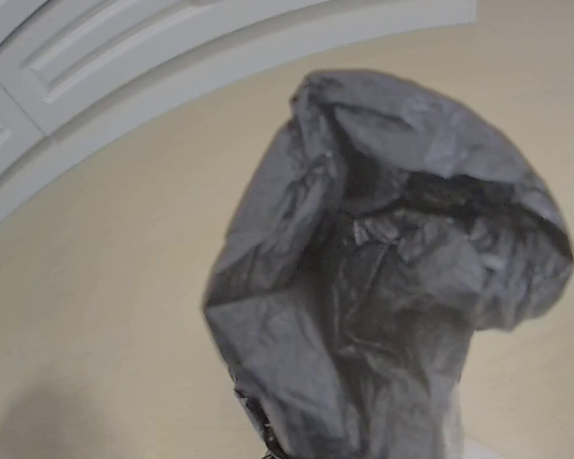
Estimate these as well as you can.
**Question:** Which one is closer to the lens, the surface at [223, 215] or the surface at [362, 27], in this image?
**Answer:** surface at [223, 215]

**Question:** How far into the scene is the surface at [435, 21], counting from the camera in cm? Digits only.
**Answer:** 45.5

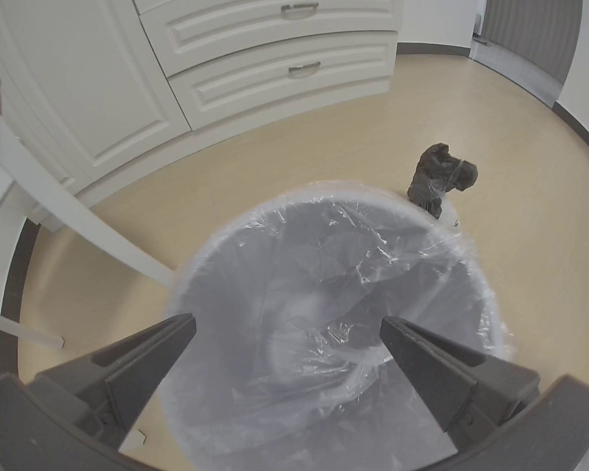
**Question:** Which one is closer to the lens, the surface at [206, 180] or the surface at [128, 294], in this image?
**Answer:** surface at [128, 294]

**Question:** How far into the scene is the surface at [157, 106], counting from the camera in cm? Digits only.
**Answer:** 43.2

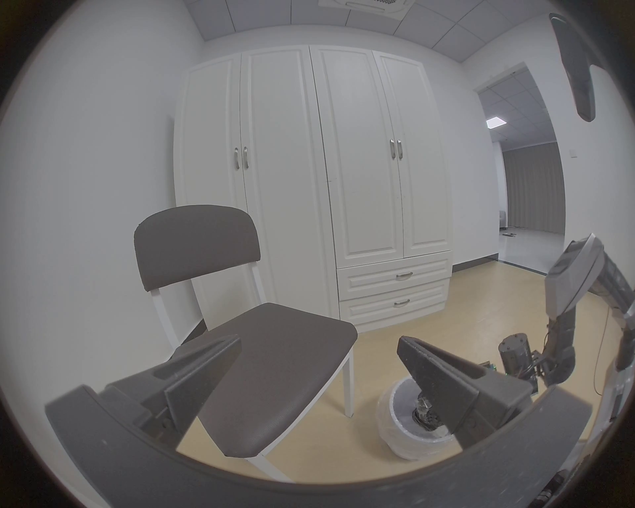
**Question:** Which one is closer to the lens, the surface at [232, 391] or the surface at [352, 309], in this image?
**Answer:** surface at [232, 391]

**Question:** How far into the scene is the surface at [275, 340], counting from the camera in cm? Digits only.
**Answer:** 38.7

